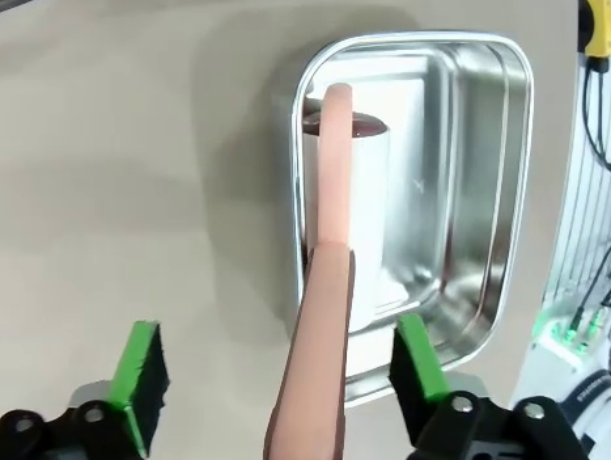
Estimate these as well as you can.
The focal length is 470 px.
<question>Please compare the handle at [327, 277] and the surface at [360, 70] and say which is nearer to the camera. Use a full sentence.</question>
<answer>In the comparison between the handle at [327, 277] and the surface at [360, 70], the closer to the camera is the handle at [327, 277].</answer>
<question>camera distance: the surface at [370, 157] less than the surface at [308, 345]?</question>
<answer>no</answer>
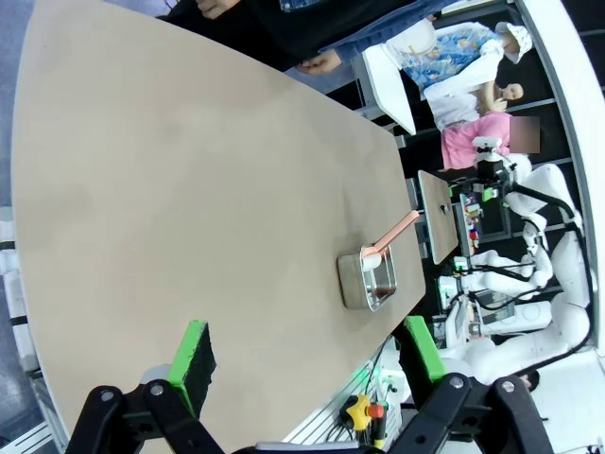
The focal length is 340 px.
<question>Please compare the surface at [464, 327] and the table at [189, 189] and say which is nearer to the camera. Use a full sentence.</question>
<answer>In the comparison between the surface at [464, 327] and the table at [189, 189], the closer to the camera is the table at [189, 189].</answer>
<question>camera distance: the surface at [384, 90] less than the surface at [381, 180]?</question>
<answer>no</answer>
